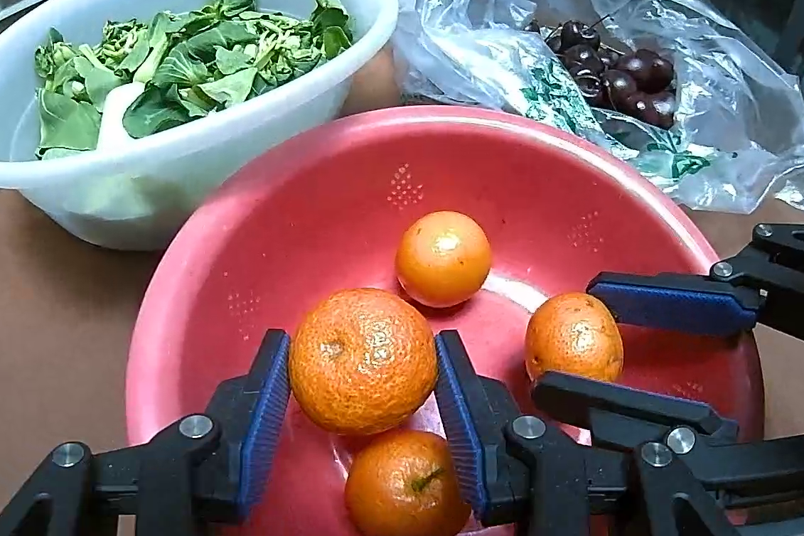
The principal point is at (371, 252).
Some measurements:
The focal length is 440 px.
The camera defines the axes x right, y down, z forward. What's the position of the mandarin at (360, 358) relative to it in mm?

(0, 29, 100)

